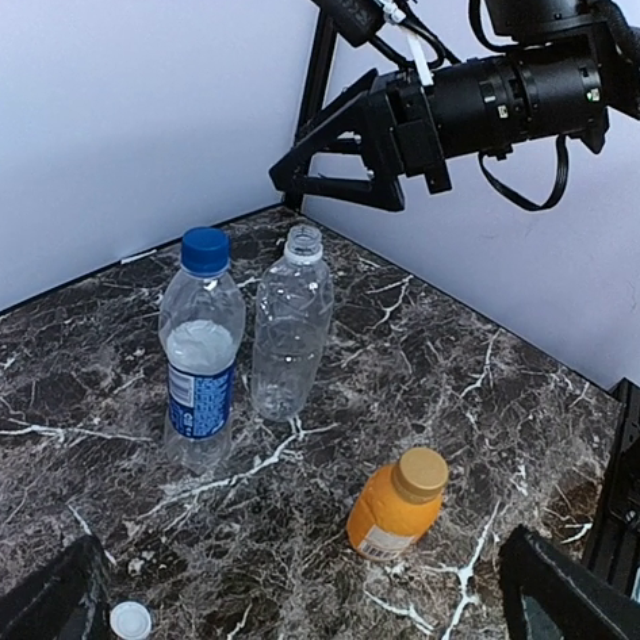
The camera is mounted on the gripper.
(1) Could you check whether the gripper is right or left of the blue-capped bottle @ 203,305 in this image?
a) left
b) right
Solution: b
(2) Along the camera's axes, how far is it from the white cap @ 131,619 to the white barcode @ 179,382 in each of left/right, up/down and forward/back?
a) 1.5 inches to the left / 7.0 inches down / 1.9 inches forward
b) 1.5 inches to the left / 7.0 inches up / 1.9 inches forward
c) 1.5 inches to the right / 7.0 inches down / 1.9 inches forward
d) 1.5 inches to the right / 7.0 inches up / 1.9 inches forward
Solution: d
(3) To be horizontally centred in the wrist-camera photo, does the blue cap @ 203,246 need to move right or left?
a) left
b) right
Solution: b
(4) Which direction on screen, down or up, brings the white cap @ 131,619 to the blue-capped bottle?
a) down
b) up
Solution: b
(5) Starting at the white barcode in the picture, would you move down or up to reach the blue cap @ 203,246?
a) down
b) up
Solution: b
